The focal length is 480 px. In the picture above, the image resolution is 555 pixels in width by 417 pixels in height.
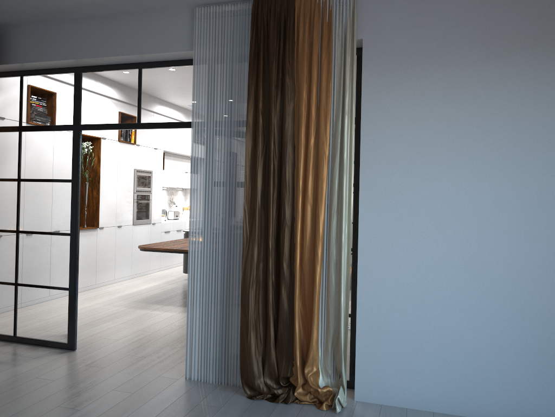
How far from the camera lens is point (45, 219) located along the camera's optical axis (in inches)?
185

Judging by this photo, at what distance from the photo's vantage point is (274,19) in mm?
3689

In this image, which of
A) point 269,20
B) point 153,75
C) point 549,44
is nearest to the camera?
point 549,44

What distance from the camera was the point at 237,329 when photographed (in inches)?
150

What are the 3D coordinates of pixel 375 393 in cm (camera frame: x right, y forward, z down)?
(73, 354, 145)

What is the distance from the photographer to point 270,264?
3.61 metres

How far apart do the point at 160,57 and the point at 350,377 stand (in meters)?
3.13

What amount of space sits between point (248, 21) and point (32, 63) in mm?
2178

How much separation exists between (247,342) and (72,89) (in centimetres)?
293

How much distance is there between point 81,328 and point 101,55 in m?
2.98

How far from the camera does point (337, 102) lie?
3.59 metres

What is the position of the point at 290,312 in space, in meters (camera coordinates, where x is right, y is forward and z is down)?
(0.10, 3.62, 0.88)

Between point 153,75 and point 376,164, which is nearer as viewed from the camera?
point 376,164

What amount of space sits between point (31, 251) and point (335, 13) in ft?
11.9

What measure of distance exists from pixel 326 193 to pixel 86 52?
253cm

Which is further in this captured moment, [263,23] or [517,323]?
[263,23]

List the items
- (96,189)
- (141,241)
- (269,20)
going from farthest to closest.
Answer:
(141,241) → (96,189) → (269,20)

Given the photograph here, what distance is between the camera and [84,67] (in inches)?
180

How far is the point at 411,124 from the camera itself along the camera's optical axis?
349 cm

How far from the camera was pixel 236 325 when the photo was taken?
380 cm

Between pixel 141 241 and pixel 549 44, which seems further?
pixel 141 241

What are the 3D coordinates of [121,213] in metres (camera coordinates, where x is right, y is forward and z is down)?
(-2.67, 8.24, 0.30)

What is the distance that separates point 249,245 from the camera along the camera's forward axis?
3636mm
